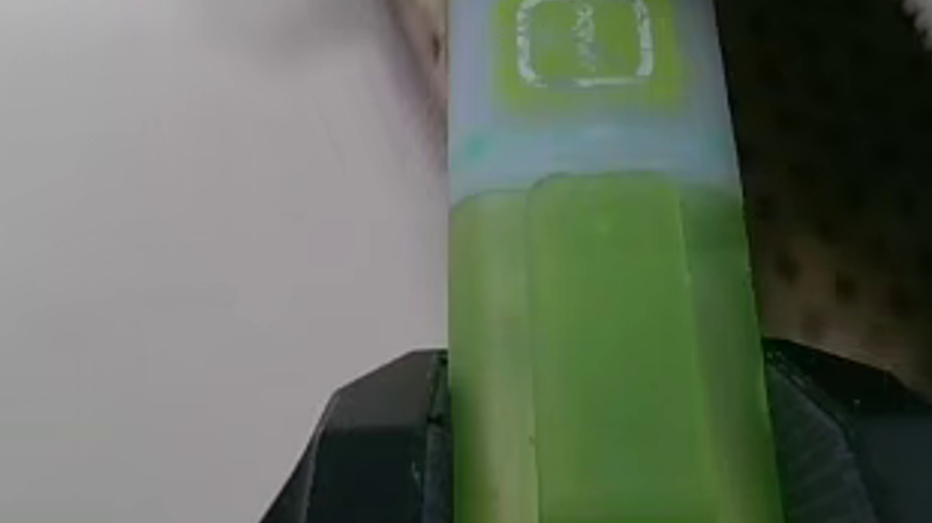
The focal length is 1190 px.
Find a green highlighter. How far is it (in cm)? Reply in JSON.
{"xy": [614, 482], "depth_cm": 8.4}
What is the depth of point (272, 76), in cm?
16.5
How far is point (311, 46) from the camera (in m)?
0.17
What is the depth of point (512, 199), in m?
0.10
